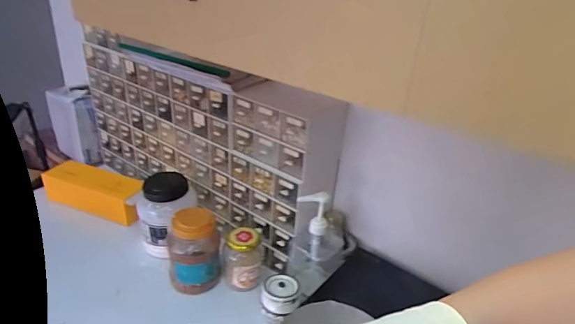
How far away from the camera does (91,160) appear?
158.2cm

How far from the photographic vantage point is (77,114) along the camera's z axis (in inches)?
58.91

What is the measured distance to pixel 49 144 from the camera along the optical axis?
178.0 cm

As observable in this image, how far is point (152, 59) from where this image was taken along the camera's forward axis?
1.060 metres

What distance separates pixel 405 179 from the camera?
884mm

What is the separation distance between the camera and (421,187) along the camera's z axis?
2.885ft

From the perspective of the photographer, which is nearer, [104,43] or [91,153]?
[104,43]

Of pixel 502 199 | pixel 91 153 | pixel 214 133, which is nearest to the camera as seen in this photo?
pixel 502 199

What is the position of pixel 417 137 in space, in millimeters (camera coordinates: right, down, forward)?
(263, -50, 797)

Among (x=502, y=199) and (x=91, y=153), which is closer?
(x=502, y=199)

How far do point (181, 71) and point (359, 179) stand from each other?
536 millimetres

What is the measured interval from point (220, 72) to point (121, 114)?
519mm

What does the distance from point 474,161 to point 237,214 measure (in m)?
0.627

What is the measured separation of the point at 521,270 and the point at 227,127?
824 millimetres

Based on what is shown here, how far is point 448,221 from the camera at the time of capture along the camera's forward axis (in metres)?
0.898

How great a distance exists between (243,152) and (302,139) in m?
0.196

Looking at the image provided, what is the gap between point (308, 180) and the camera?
1071mm

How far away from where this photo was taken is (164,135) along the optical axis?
122.4 cm

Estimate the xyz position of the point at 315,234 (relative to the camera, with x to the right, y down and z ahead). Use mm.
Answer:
(67, 172, 937)

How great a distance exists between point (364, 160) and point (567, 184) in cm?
39.7

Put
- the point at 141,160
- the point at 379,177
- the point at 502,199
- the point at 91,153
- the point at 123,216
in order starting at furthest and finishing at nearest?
the point at 91,153, the point at 141,160, the point at 123,216, the point at 379,177, the point at 502,199

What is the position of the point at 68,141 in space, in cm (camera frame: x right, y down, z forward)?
(-87.1, -8.2, 157.0)

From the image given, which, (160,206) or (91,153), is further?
(91,153)
